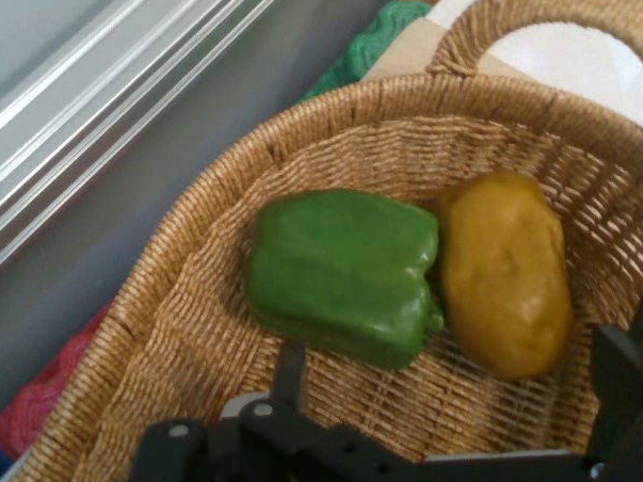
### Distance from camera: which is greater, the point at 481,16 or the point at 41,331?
The point at 41,331 sits farther back.

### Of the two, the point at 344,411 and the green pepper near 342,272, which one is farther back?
The point at 344,411 is further away.

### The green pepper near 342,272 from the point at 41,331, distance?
They're about 19 inches apart.

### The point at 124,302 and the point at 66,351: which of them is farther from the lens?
The point at 66,351 is more distant.

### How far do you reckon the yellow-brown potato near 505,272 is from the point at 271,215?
Just about 4 inches.

